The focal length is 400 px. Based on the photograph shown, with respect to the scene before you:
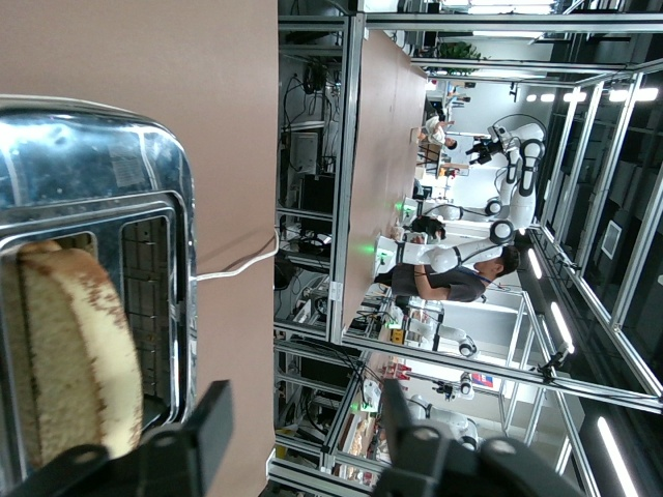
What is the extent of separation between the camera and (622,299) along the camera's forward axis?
171.2cm

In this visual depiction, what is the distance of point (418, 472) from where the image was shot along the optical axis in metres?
0.091

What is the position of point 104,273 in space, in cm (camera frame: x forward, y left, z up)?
(17.2, 9.9, -1.0)

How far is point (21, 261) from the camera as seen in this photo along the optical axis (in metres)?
0.153

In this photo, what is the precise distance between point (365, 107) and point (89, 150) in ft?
4.374

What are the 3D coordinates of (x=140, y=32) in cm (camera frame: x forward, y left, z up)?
(41.5, 20.3, 22.8)

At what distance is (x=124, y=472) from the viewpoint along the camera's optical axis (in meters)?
0.105

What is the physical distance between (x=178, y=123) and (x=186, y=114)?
21 millimetres

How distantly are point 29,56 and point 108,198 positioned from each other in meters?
0.226

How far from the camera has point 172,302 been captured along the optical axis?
25.7cm

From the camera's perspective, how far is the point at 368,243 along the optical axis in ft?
6.087

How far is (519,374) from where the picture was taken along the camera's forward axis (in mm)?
1578

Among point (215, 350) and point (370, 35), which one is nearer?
point (215, 350)

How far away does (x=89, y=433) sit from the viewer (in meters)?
0.162

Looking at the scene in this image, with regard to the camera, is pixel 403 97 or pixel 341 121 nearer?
pixel 341 121

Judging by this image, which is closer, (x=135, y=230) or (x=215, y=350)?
(x=135, y=230)

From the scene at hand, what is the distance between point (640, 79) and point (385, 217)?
55.47 inches

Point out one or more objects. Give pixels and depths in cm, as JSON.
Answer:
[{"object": "bread", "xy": [67, 356], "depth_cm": 15.8}]
